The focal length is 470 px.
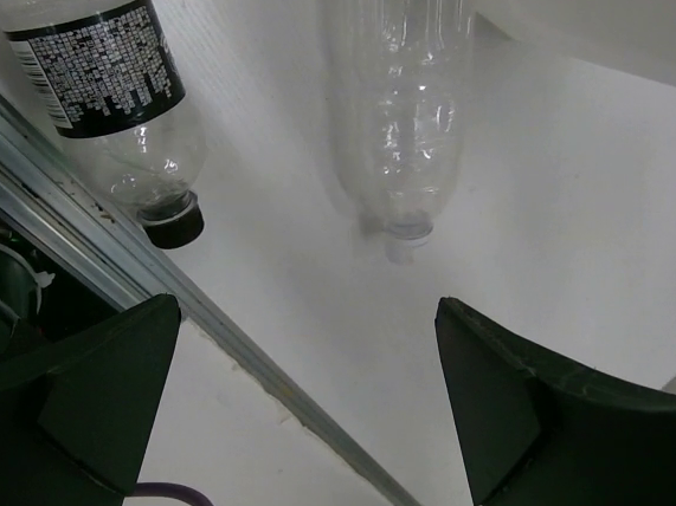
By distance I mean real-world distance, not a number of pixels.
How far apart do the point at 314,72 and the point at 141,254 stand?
5.65 inches

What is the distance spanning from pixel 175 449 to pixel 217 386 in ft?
0.204

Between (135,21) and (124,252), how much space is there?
0.440 ft

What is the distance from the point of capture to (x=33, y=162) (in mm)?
218

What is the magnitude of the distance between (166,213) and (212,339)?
12.0 centimetres

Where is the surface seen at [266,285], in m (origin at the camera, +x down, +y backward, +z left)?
(0.022, -0.314, 0.048)

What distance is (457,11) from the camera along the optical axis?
283 millimetres

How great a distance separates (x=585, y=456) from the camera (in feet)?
0.215

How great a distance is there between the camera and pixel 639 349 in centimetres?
66.0

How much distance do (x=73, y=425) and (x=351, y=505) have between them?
473 mm

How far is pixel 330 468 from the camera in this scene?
44.2cm

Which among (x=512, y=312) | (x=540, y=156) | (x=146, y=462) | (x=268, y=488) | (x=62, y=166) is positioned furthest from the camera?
(x=512, y=312)

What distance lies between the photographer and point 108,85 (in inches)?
6.61

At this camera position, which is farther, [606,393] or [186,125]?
[186,125]

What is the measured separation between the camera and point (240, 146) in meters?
0.261

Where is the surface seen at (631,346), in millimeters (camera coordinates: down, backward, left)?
(129, -645, -402)

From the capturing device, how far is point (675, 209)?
0.525m

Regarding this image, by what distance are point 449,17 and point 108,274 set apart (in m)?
0.254

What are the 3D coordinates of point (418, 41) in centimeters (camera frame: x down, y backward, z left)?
(-12.7, -28.0, -4.8)

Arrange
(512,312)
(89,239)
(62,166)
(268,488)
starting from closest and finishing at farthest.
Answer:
1. (62,166)
2. (89,239)
3. (268,488)
4. (512,312)

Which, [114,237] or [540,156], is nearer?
[114,237]

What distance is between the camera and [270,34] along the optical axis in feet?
0.792

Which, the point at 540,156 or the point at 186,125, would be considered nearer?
the point at 186,125
